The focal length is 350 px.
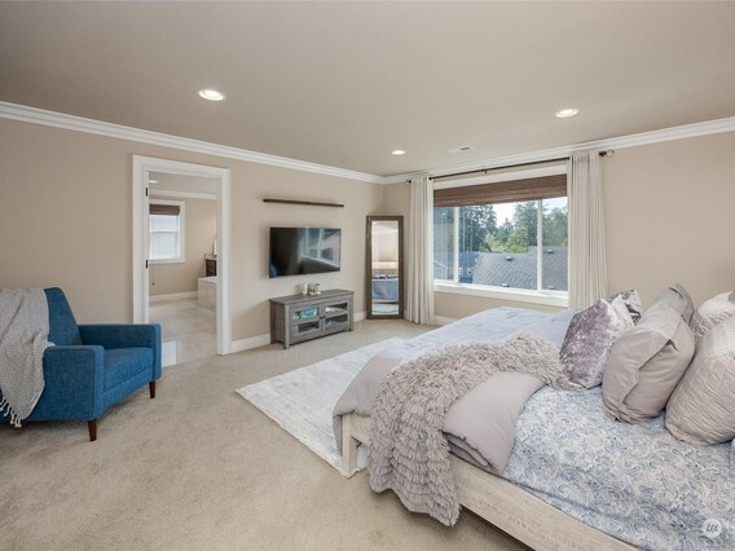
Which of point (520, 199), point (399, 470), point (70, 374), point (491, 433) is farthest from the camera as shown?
point (520, 199)

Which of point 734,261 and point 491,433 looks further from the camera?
point 734,261

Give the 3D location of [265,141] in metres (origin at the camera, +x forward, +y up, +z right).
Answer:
(3.86, 1.45, -1.09)

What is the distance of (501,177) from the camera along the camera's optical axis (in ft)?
15.4

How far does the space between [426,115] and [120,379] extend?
3175 mm

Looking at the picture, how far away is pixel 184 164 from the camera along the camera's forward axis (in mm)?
3890

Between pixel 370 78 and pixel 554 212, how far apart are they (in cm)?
315

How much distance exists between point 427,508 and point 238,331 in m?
3.47

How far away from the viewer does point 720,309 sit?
1610mm

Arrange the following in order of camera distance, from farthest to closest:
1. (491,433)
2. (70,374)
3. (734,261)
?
(734,261) → (70,374) → (491,433)

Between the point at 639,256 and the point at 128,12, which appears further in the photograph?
the point at 639,256

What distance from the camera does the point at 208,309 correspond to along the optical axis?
6.94 m

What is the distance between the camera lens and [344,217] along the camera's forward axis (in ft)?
18.3

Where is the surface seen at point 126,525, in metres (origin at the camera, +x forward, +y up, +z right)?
(1.74, -1.20, -1.15)

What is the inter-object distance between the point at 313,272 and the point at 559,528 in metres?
4.22

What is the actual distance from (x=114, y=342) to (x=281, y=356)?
1615 mm

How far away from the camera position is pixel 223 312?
430cm

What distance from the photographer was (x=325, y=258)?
526 centimetres

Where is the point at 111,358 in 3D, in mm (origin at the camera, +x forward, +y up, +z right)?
(2740, -625, -1907)

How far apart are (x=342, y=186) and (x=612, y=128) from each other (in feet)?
11.6

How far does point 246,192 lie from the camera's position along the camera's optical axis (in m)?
4.42

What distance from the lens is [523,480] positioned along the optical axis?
4.40 ft
